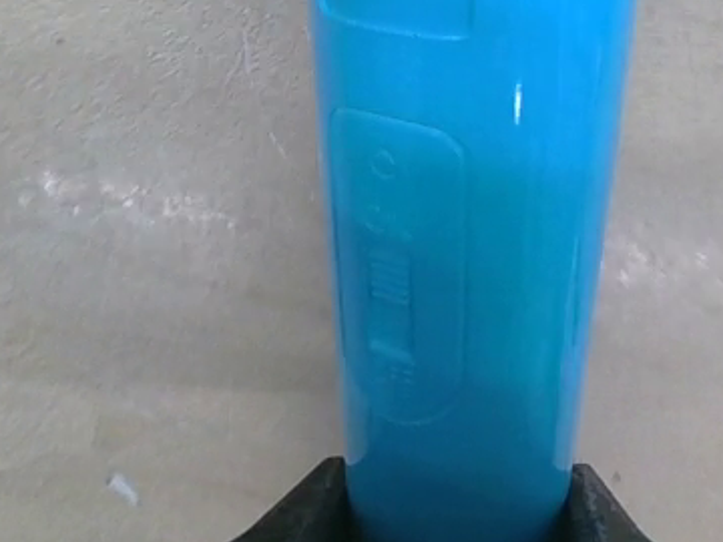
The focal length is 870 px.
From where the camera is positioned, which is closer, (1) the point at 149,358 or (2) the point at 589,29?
(2) the point at 589,29

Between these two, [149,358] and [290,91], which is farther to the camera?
[149,358]

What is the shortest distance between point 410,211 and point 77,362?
9.7cm

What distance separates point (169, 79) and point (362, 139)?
6.4cm

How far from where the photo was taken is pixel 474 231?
0.091 metres

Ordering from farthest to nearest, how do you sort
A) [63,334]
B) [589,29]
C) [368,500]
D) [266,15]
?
[63,334], [266,15], [368,500], [589,29]

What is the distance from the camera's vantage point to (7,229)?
0.515ft

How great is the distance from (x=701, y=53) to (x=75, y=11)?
9.9 centimetres

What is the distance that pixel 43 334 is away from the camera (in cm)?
16.5

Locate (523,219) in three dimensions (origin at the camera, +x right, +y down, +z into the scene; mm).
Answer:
(17, -5, 91)

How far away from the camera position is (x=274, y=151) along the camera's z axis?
0.491 ft

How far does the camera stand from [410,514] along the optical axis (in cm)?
11.4

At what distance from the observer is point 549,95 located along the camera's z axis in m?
0.085

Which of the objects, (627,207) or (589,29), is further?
(627,207)

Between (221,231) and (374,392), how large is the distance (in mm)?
59

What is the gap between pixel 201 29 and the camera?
0.142 metres

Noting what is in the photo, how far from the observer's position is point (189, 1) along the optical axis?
141mm

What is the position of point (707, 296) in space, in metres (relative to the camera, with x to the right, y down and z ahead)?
(0.067, 0.005, 0.158)

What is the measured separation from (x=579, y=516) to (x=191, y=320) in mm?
83

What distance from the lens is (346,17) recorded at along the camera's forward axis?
0.087m

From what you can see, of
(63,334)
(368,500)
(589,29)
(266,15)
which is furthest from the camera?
(63,334)

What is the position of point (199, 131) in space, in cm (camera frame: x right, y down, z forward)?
(-2.5, -2.2, 14.9)
